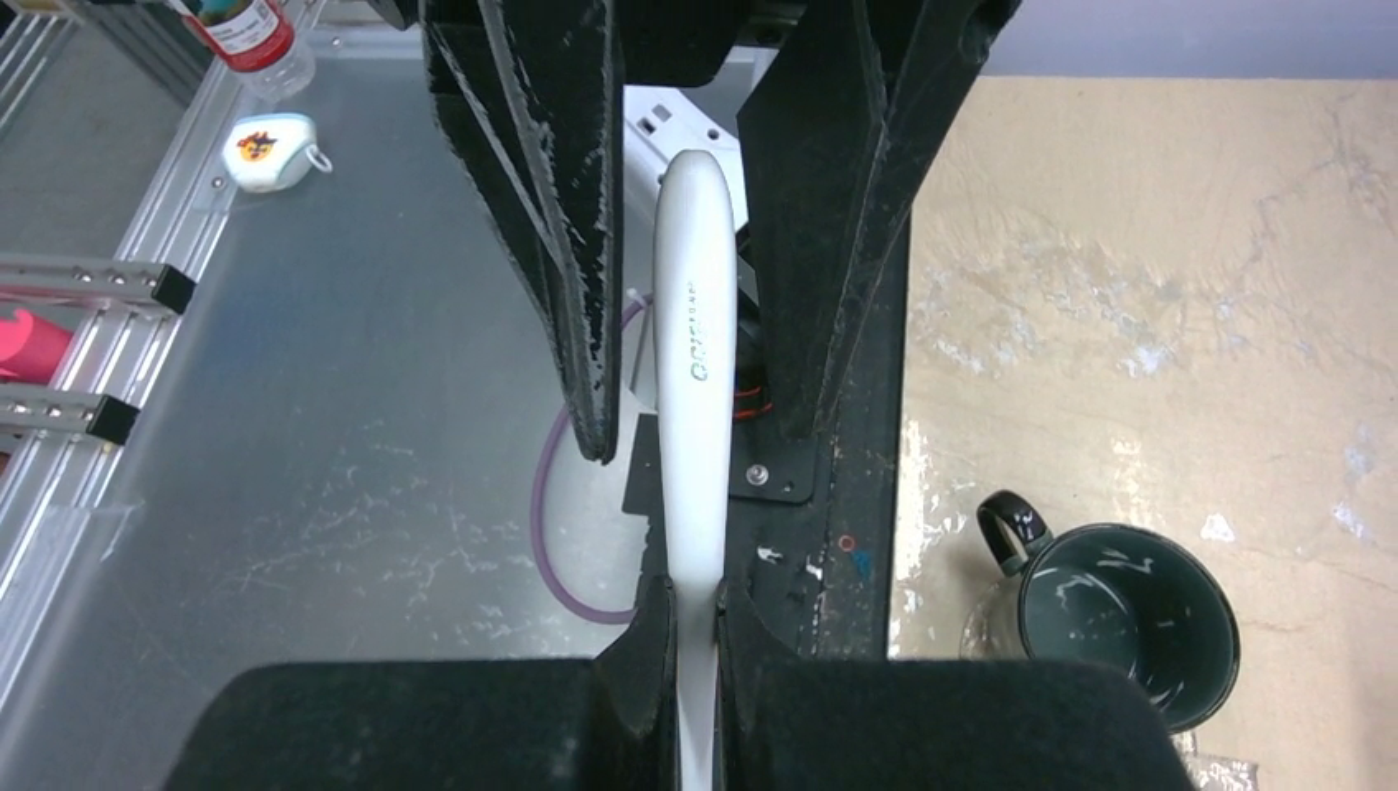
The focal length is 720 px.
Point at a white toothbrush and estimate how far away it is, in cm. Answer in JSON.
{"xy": [696, 254], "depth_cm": 12.6}
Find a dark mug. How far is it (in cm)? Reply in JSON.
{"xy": [1113, 600], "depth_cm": 38.3}
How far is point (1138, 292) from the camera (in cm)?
46.3
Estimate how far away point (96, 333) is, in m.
0.56
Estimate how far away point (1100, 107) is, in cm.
51.9
